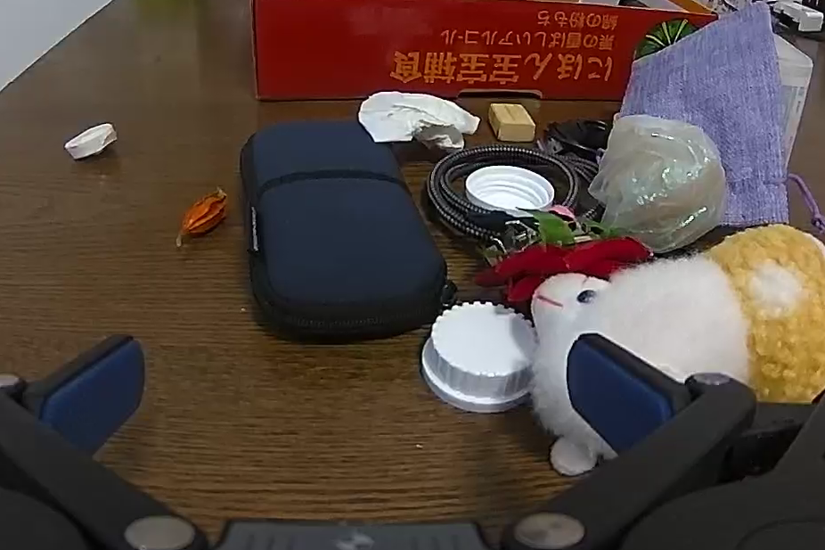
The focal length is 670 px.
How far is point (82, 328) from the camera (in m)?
0.238
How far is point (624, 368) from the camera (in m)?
0.116
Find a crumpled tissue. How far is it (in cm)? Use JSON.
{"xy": [417, 117], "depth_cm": 33.2}
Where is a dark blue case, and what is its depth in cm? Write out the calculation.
Position in the image: (335, 230)
Endpoints: (246, 239), (425, 221)
Size in pixels = sqrt((425 - 246)^2 + (239 - 221)^2) = 180 px
True size: about 6.9 cm
Distance from the camera = focal length * true size / size in pixels = 670 * 6.9 / 180 = 25.7 cm
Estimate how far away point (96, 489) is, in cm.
6.6
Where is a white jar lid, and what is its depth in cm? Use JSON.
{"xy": [475, 358], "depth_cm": 20.7}
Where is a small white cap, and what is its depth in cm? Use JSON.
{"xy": [90, 141], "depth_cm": 34.8}
